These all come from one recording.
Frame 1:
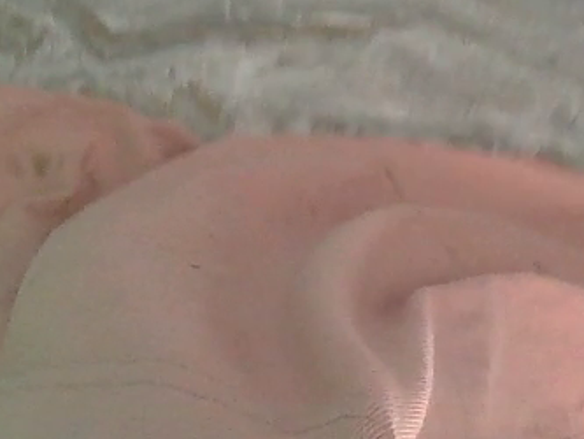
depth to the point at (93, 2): 17.9 inches
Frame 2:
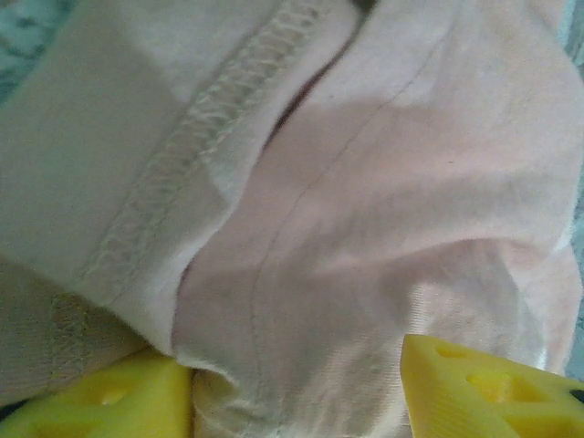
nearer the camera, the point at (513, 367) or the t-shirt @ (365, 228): the point at (513, 367)
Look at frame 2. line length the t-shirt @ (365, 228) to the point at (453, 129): 1.5 inches
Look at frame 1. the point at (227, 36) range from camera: 19.0 inches
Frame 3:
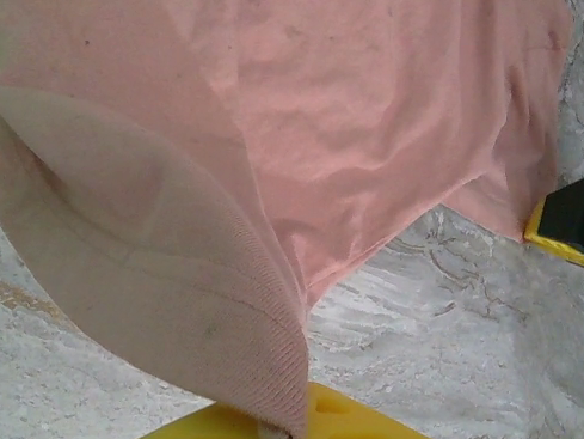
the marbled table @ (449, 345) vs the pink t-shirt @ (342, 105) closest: the pink t-shirt
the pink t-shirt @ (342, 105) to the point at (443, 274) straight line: 6.1 inches
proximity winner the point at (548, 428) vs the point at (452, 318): the point at (452, 318)
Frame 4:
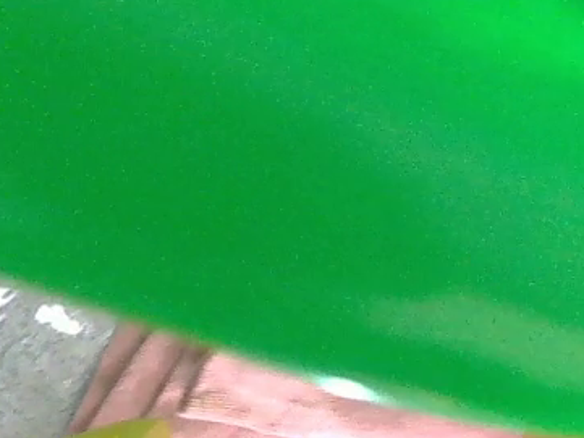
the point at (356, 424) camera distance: 5.9 inches
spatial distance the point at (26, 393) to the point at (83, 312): 0.9 inches
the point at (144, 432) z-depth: 3.4 inches
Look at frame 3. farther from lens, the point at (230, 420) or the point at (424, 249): the point at (424, 249)
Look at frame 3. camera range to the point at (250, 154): 10.8 inches
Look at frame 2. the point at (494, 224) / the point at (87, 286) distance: 4.8 inches
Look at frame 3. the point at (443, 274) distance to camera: 14.5 inches
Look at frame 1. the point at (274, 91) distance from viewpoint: 19.1 inches
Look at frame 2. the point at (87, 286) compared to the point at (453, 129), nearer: the point at (87, 286)
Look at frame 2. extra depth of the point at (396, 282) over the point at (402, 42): 1.0 inches
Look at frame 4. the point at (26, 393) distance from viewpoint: 5.3 inches
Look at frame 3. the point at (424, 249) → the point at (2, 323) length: 11.0 inches
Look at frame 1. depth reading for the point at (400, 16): 21.0 inches
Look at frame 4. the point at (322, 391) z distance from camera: 5.7 inches
